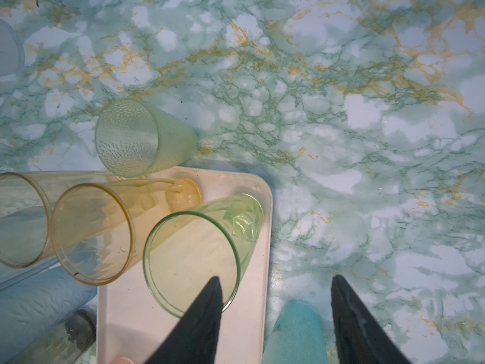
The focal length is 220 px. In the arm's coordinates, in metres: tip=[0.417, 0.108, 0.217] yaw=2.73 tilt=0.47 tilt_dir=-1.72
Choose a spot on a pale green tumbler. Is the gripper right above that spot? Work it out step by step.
Pale green tumbler: pixel (144, 140)
Where the gripper would land: (290, 202)
Offset right in the image ≈ -0.143 m
Offset up in the image ≈ 0.071 m
Image right, in the arm's axes = (cos(yaw), sin(yaw)) = (cos(2.73), sin(2.73)) = (-0.916, 0.400)
Image up, in the arm's axes = (-sin(yaw), cos(yaw)) = (-0.400, -0.916)
Move = offset right × image right + offset up × image up = -0.143 × (-0.916, 0.400) + 0.071 × (-0.400, -0.916) = (0.103, -0.122) m
Goal = tip + move = (0.417, 0.108) + (0.103, -0.122) = (0.520, -0.014) m
Length of the move = √(0.103² + (-0.122)²) = 0.160 m
Lined up (within 0.02 m)? 0.160 ≥ 0.02, so no
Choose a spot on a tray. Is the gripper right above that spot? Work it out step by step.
Tray: pixel (135, 325)
Where the gripper would land: (290, 202)
Offset right in the image ≈ -0.243 m
Offset up in the image ≈ -0.189 m
Image right, in the arm's axes = (cos(yaw), sin(yaw)) = (cos(2.73), sin(2.73)) = (-0.916, 0.400)
Image up, in the arm's axes = (-sin(yaw), cos(yaw)) = (-0.400, -0.916)
Move = offset right × image right + offset up × image up = -0.243 × (-0.916, 0.400) + (-0.189) × (-0.400, -0.916) = (0.298, 0.076) m
Goal = tip + move = (0.417, 0.108) + (0.298, 0.076) = (0.715, 0.184) m
Length of the move = √(0.298² + 0.076²) = 0.308 m
Lined up (within 0.02 m)? 0.308 ≥ 0.02, so no
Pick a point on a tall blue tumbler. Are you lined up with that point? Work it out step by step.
Tall blue tumbler: pixel (55, 289)
Where the gripper would land: (290, 202)
Offset right in the image ≈ -0.323 m
Offset up in the image ≈ -0.115 m
Image right, in the arm's axes = (cos(yaw), sin(yaw)) = (cos(2.73), sin(2.73)) = (-0.916, 0.400)
Image up, in the arm's axes = (-sin(yaw), cos(yaw)) = (-0.400, -0.916)
Move = offset right × image right + offset up × image up = -0.323 × (-0.916, 0.400) + (-0.115) × (-0.400, -0.916) = (0.342, -0.024) m
Goal = tip + move = (0.417, 0.108) + (0.342, -0.024) = (0.759, 0.084) m
Length of the move = √(0.342² + (-0.024)²) = 0.343 m
Lined up (within 0.02 m)? 0.343 ≥ 0.02, so no
